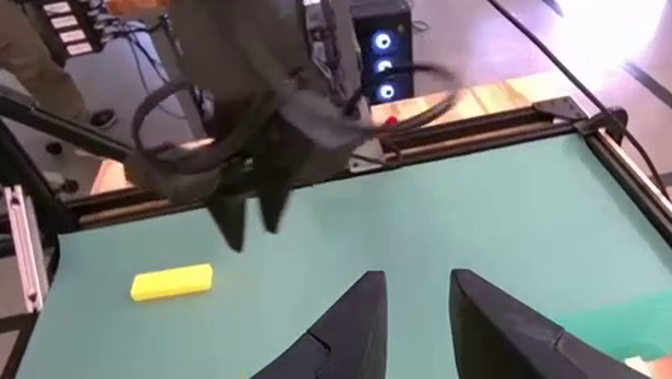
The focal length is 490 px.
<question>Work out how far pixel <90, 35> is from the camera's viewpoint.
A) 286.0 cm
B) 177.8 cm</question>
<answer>B) 177.8 cm</answer>
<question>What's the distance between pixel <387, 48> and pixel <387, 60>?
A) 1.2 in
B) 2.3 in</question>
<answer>B) 2.3 in</answer>
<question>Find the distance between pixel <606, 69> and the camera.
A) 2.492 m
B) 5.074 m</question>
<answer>A) 2.492 m</answer>
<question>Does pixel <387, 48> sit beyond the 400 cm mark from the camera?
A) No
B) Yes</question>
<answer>A) No</answer>
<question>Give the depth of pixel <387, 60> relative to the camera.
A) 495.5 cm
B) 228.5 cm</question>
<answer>B) 228.5 cm</answer>
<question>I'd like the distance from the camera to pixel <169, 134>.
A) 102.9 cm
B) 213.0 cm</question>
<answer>B) 213.0 cm</answer>
